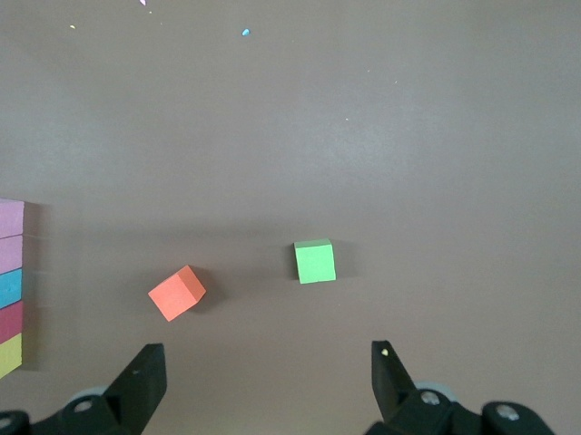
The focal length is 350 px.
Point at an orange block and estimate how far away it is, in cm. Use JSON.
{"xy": [182, 290], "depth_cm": 57.8}
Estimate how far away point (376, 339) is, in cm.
63.9
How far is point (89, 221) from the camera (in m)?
0.620
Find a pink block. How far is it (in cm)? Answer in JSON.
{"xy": [11, 245], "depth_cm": 59.7}
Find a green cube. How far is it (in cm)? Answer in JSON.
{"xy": [315, 262], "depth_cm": 56.3}
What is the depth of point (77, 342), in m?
0.647
